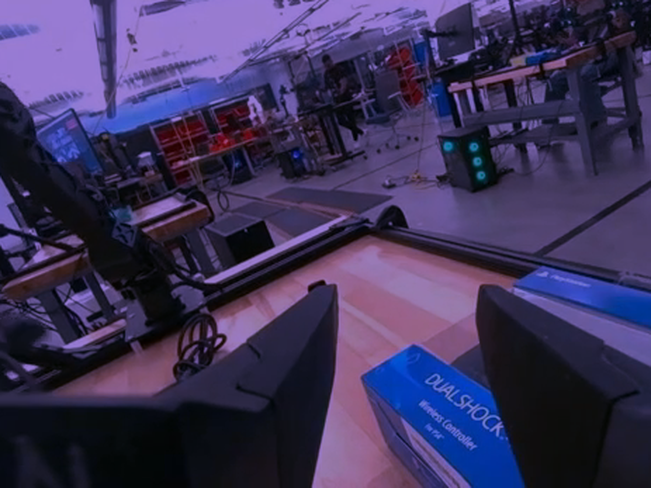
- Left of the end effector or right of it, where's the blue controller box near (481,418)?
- Right
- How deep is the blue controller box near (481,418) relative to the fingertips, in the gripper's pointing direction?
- About 10.2 cm
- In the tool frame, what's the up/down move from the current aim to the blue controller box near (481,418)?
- 12.9 cm down
